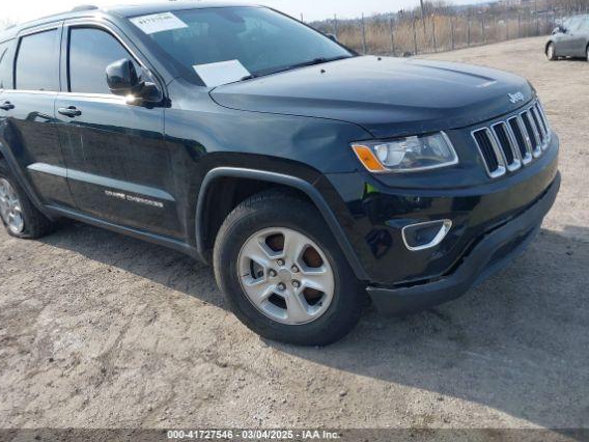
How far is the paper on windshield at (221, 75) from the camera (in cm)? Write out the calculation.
Opposite edges: (199, 77), (248, 70)
True size ≈ 28.7 cm
Size in the image = √((248 − 199)² + (77 − 70)²) = 49 px
Focal length ≈ 600 px
Distance = focal length × true size / size in the image = 600 × 28.7 / 49 = 351.4 cm
